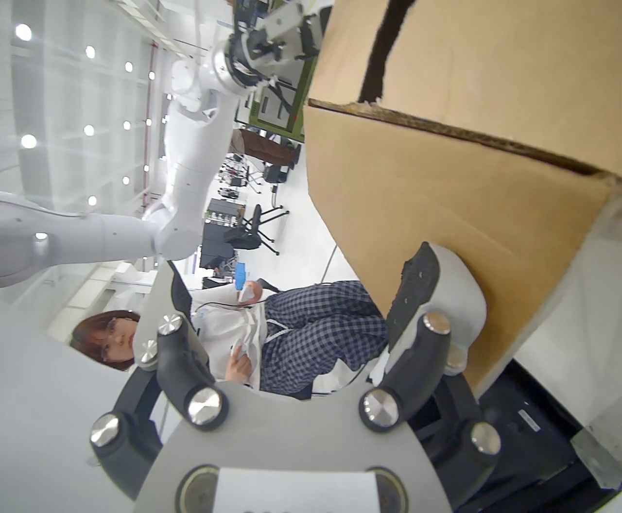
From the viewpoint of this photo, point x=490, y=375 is 3.3 in away.
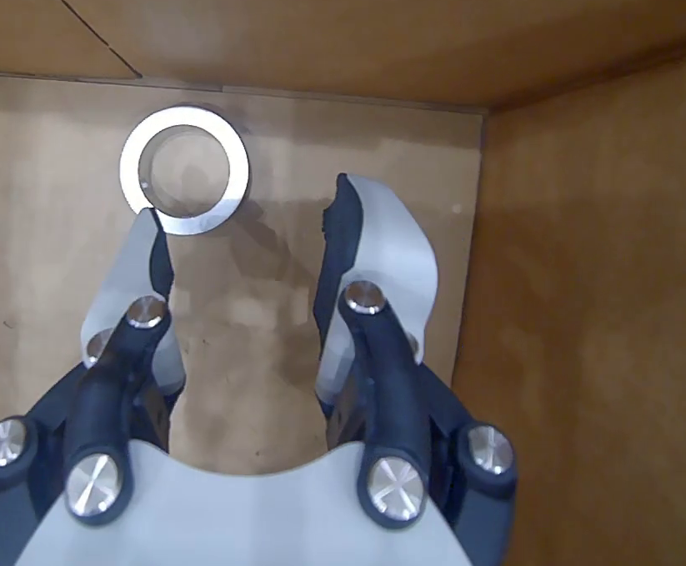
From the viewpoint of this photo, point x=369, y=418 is 3.0 in away.
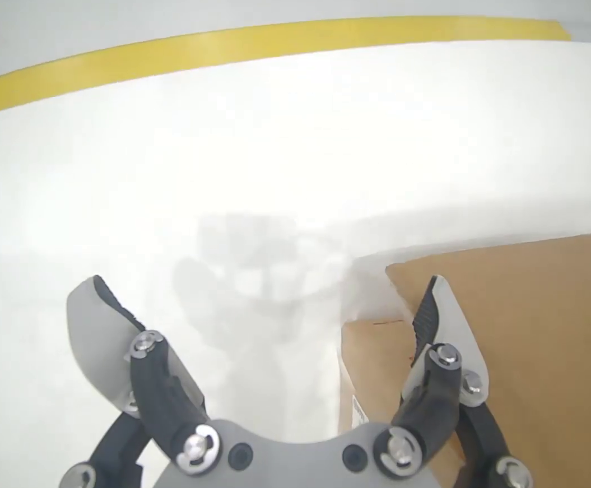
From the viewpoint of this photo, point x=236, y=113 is 7.3 in away.
